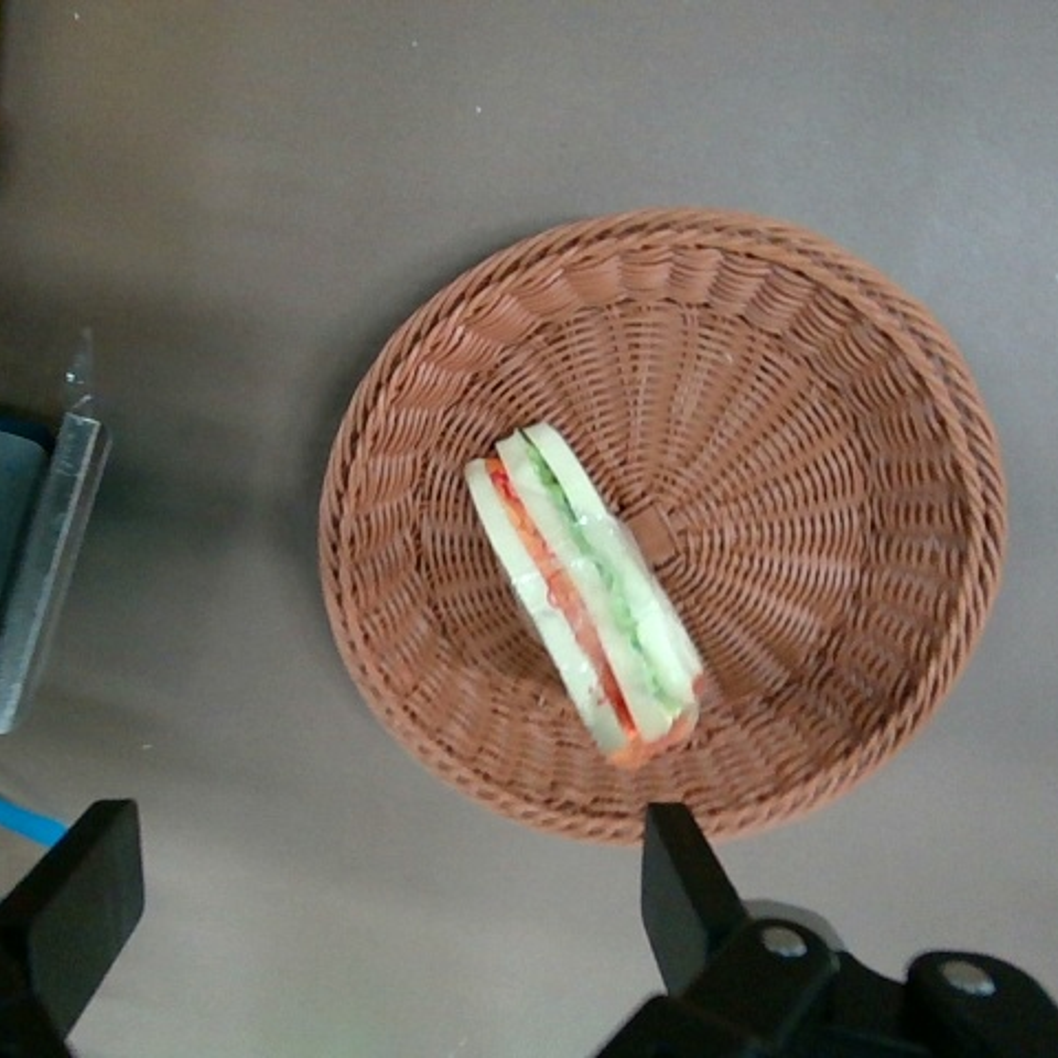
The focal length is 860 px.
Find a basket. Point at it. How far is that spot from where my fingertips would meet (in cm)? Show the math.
Where the fingertips would meet: pixel (398, 814), depth ≈ 16.3 cm
Basket: pixel (810, 397), depth ≈ 38.4 cm
Ahead = object depth − fingertip depth = 38.4 − 16.3 = 22.1 cm
Right of the fingertips ≈ 16.9 cm
Down from the fingertips ≈ -11.7 cm
Straight-line distance = √(ahead² + right² + down²) = √(22.1² + 16.9² + (-11.7)²) = 30.2 cm
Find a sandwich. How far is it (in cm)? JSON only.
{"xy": [587, 591], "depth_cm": 34.2}
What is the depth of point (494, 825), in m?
0.49
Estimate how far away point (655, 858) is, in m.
0.14
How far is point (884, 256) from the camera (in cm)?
37.7
